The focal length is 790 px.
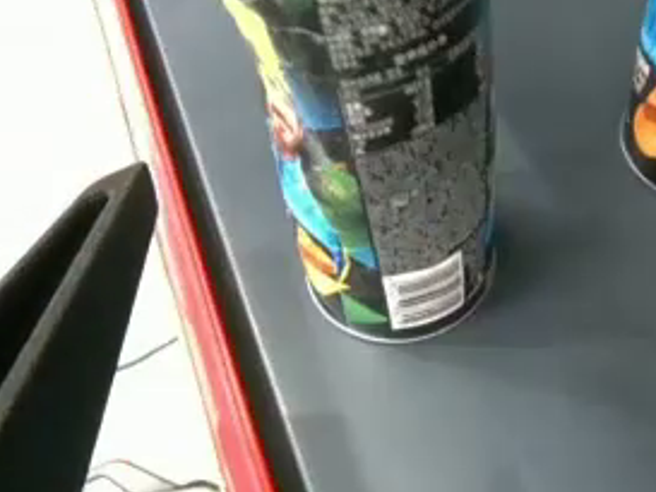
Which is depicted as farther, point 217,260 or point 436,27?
point 217,260

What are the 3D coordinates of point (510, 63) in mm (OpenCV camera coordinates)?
(80, -80, 336)

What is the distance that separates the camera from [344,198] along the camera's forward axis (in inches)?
7.77

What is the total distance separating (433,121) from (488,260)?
0.093 m

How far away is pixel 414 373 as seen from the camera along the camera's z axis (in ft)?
0.875

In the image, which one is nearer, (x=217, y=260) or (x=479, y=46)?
(x=479, y=46)

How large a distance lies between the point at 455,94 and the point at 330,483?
0.137m

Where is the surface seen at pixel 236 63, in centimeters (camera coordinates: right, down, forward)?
(-4.2, -8.4, 36.5)

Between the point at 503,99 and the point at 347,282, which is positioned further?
the point at 503,99

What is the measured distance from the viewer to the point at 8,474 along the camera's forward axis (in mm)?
84

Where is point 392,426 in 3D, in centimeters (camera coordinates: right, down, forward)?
(2.2, 5.9, 25.9)

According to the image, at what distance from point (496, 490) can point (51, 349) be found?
18.0cm

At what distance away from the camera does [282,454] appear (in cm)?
26.5

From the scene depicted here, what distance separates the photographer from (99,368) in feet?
0.353

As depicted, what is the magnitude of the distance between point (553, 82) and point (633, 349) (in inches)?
4.92

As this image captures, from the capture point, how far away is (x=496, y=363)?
26.2cm

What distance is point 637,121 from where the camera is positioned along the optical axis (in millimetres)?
275

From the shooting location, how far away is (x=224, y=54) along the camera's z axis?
36.9cm

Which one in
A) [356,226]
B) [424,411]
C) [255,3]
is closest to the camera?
[255,3]

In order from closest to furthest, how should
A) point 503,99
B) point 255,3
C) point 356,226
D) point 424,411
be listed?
point 255,3
point 356,226
point 424,411
point 503,99

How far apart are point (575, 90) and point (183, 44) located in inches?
7.25

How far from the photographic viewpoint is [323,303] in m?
0.271

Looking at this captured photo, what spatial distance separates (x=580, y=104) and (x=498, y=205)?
0.199 ft
